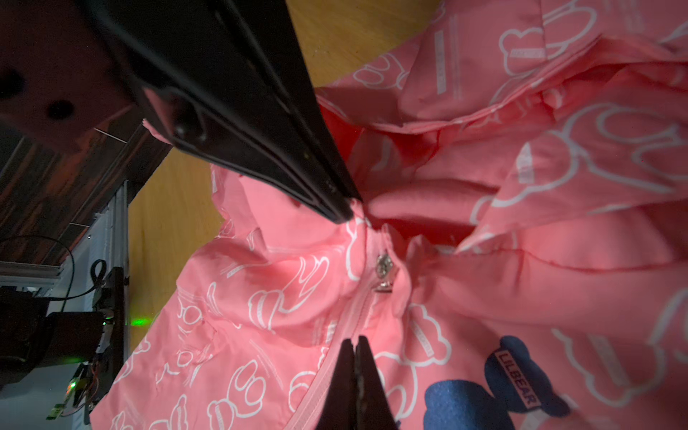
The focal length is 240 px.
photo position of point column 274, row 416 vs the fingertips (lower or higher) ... lower
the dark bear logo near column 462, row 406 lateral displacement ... right by 5.3 centimetres
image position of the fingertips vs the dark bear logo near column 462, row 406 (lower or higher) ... higher
